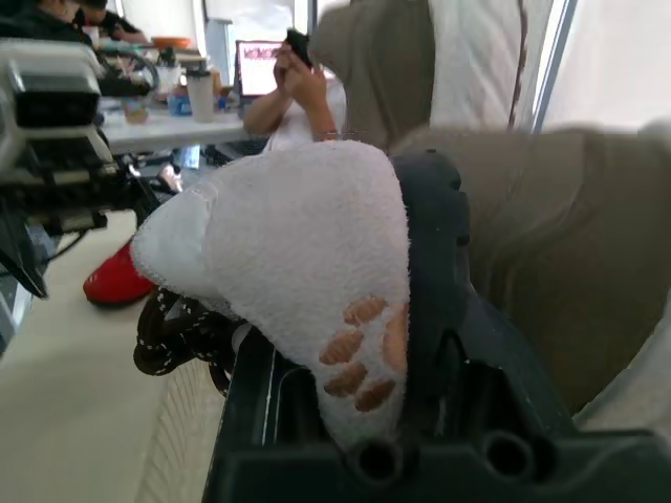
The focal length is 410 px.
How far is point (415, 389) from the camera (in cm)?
6.4
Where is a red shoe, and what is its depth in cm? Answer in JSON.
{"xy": [115, 285], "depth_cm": 47.1}
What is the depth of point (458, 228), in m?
0.071
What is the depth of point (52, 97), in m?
0.201
